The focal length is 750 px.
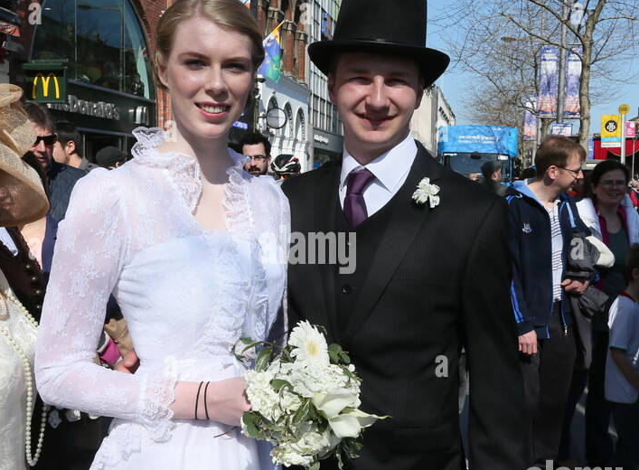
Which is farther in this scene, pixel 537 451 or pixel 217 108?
pixel 537 451

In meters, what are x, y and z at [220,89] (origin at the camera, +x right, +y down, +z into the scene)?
(-0.26, -0.37, 1.97)

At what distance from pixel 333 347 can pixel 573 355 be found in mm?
3943

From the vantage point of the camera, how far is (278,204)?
2.18 m

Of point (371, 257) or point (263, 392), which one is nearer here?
point (263, 392)

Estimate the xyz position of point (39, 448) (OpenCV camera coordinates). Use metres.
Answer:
(-0.79, 0.60, 2.05)

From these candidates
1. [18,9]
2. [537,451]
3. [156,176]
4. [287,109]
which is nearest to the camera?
[156,176]

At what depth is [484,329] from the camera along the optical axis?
1.99m

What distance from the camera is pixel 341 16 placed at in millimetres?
2258

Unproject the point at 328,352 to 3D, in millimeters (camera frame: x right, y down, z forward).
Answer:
(21, 275, 1740)

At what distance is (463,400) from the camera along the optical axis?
23.3 feet

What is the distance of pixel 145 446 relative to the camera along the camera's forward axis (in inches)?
71.1

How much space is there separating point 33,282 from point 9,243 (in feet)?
1.11

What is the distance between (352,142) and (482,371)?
726mm

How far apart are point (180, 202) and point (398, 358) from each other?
27.6 inches

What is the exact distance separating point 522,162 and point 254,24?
36622 millimetres

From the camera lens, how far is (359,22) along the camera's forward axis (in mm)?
2158

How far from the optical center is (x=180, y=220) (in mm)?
1915

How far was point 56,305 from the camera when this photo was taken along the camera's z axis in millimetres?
1809

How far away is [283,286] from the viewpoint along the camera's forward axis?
2.10 meters

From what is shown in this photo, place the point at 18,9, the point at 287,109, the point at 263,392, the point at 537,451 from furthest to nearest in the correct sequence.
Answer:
1. the point at 287,109
2. the point at 18,9
3. the point at 537,451
4. the point at 263,392

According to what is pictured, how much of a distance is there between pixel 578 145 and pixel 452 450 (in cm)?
401

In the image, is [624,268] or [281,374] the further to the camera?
[624,268]
